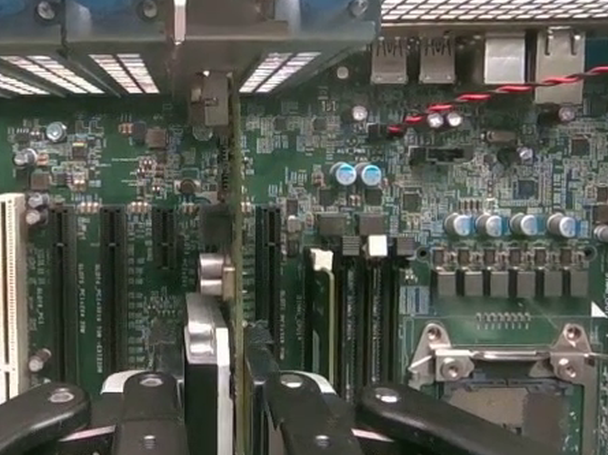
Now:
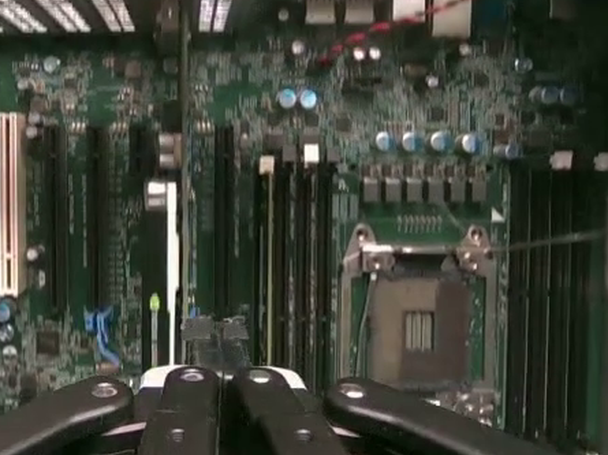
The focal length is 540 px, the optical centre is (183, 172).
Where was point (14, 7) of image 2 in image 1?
[7, 79]
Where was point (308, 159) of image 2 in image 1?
[374, 252]
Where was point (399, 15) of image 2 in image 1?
[491, 77]
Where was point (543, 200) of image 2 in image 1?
out of view
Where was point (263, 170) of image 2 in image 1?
[319, 265]
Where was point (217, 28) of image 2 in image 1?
[263, 90]
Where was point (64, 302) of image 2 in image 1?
hidden
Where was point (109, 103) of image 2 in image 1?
[128, 177]
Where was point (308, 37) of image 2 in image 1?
[368, 96]
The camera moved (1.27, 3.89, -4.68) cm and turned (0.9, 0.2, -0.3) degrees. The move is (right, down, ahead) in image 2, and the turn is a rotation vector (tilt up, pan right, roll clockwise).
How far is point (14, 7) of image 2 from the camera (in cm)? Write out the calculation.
Match in image 1: (7, 79)
Lens distortion: small
With the camera's turn undone = (7, 79) rotated by (-0.9, -0.2, 0.3) degrees = (6, 87)
Disparity in y = 87 - 7 = 80 px
Pixels from centre = 87 - 172 = -85 px
Depth = (focal length * move down - pixels from centre * move ahead) / disparity = (540 * 3.89 - (-85) * (-4.68)) / 80 = (2100.6 - 397.8) / 80 = 1702.8 / 80 = 21.3 cm
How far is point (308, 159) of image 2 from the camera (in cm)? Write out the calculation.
Match in image 1: (374, 252)
Lens distortion: small
With the camera's turn undone = (374, 252) rotated by (-0.9, -0.2, 0.3) degrees = (372, 262)
Disparity in y = 262 - 159 = 103 px
Pixels from centre = 262 - 172 = 90 px
Depth = (focal length * move down - pixels from centre * move ahead) / disparity = (540 * 3.89 - 90 * (-4.68)) / 103 = (2100.6 - (-421.2)) / 103 = 2521.8 / 103 = 24.5 cm
